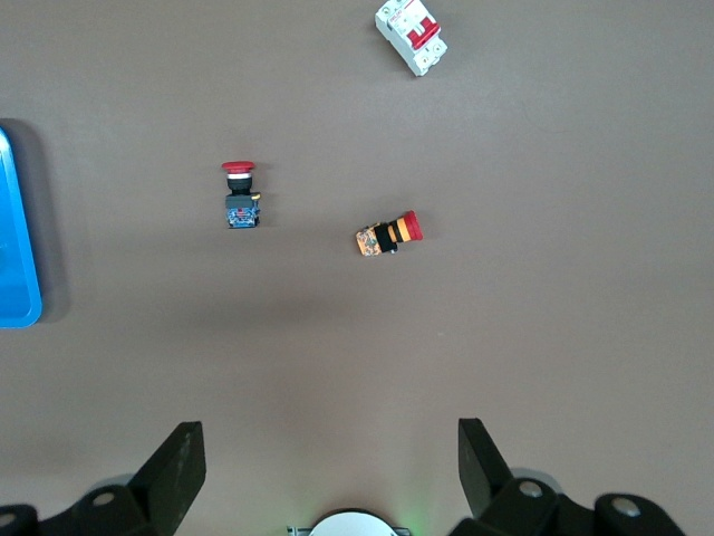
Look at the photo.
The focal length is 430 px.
does the tool need to go right to center on the orange-and-black switch near (388, 235)
Yes.
how much further does the gripper need to advance to be level with the white circuit breaker near (413, 34)
Report lengths in inches. Digits only.
11.8
Up or down in the image to point at the white circuit breaker near (413, 34)?
up
What lateral correction lines the TCP up with the white circuit breaker near (413, 34)? Report lengths in inches. Digits only. Count right as positive.
2.7
Tell me how much farther the gripper must advance to line up with the red-capped pushbutton near (239, 193). Report lengths in inches. Digits only.
14.6
